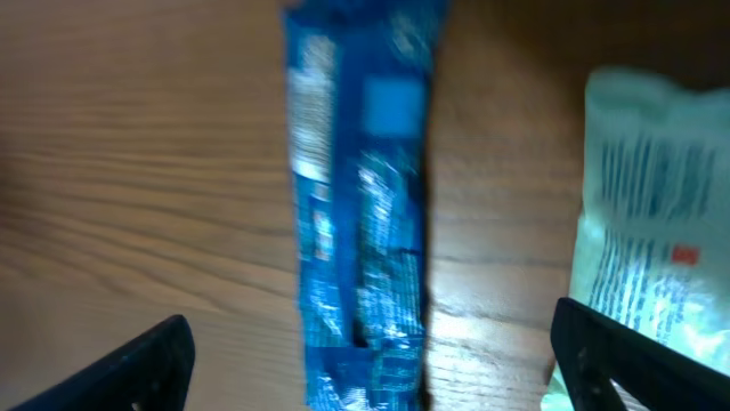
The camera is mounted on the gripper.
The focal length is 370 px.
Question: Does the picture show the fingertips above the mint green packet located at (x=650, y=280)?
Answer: No.

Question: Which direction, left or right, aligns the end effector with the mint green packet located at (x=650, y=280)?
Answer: The mint green packet located at (x=650, y=280)? right.

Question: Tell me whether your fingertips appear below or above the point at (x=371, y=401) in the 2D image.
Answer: In the 2D image, the fingertips are above the point at (x=371, y=401).

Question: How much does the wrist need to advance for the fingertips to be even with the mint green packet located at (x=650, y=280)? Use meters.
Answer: About 0.016 m, forward only.

